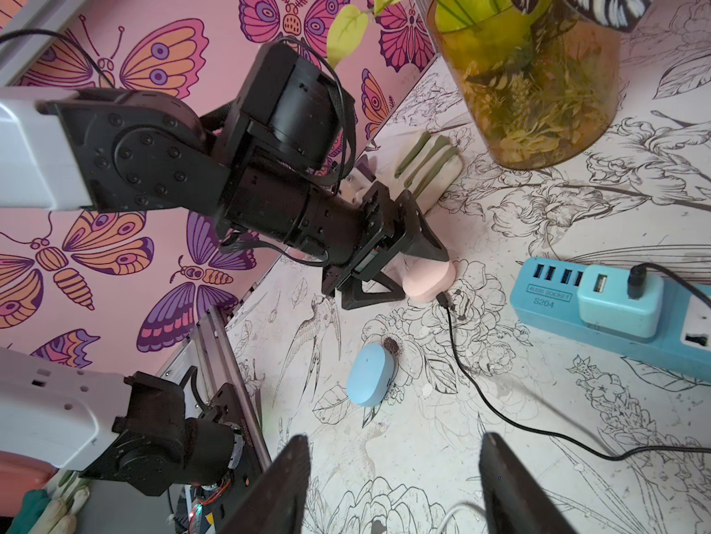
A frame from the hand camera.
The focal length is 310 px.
> Which of the plant jar located at column 530, row 87 or the mint adapter located at column 618, row 305 leaves more empty space between itself and the top of the image?
the mint adapter
> Discarding the one that sits higher in the picture, which of the plant jar located at column 530, row 87 or the mint adapter located at column 618, row 305 is kept?
the mint adapter
